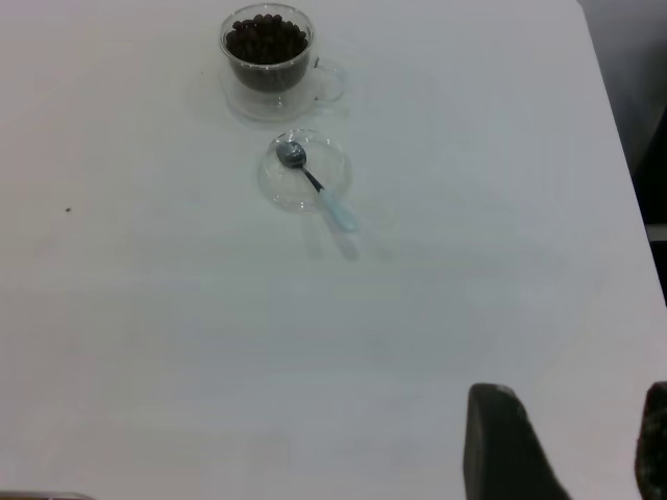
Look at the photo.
Work out how far the spot at (356, 94) is from the camera's viewpoint. I need it in centimeters. Just the number.
Answer:
64.3
Estimate how far from the lens the spot at (30, 460) is. I need it in centimeters. Just the number.
Answer:
45.1
Are the camera and the spot at (379, 53) separated by more than 30 cm?
Answer:
yes
Tell me: the spot at (399, 406) or the spot at (93, 144), which is nearer the camera?
Answer:
spot at (399, 406)
